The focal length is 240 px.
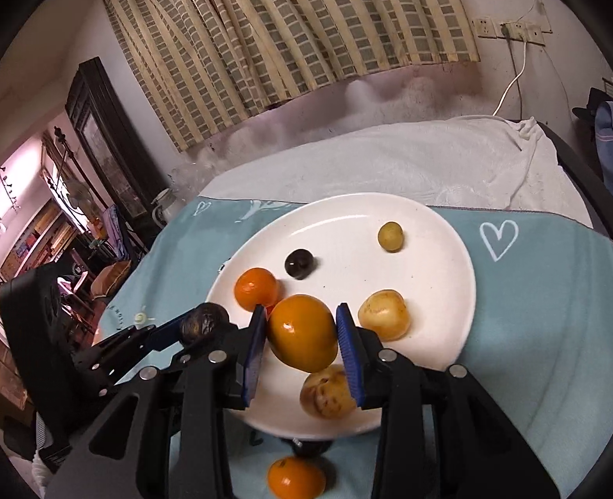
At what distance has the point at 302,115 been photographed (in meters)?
0.92

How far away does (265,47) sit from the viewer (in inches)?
23.51

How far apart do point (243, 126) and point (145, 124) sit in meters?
0.75

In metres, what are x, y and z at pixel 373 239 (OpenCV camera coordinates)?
(0.072, -0.010, 0.249)

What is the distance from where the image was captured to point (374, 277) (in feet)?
0.72

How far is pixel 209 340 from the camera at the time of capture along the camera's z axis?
14.5 centimetres

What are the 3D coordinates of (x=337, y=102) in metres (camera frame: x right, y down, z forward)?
(0.128, -0.594, 0.840)

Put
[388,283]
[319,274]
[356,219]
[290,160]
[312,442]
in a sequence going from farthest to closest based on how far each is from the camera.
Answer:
[290,160], [356,219], [319,274], [388,283], [312,442]

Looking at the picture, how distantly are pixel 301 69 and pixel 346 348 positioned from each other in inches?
34.38

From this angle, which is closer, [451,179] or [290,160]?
[451,179]

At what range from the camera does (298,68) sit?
656 mm

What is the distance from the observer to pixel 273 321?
0.11 meters

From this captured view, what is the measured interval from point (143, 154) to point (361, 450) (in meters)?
1.77

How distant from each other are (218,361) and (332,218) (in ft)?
0.78

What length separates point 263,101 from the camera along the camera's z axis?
0.74m

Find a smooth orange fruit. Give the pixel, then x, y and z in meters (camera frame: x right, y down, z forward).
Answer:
(302,333), at (-0.002, 0.038, 0.104)

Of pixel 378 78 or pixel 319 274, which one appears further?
pixel 378 78

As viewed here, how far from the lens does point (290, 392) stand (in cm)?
16.6
